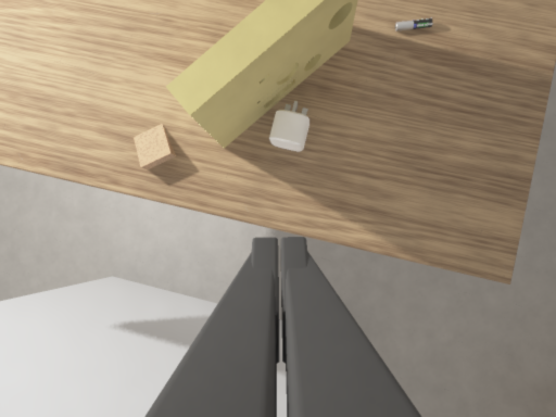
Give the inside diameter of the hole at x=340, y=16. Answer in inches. 1.3 in.
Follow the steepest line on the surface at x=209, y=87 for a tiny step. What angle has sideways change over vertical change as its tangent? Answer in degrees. 90°.
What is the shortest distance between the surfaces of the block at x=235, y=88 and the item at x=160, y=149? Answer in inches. 2.0 in.
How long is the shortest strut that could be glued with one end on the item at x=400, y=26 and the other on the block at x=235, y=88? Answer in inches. 2.3 in.
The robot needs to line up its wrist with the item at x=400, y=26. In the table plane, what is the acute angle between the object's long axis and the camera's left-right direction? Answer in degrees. 4°.
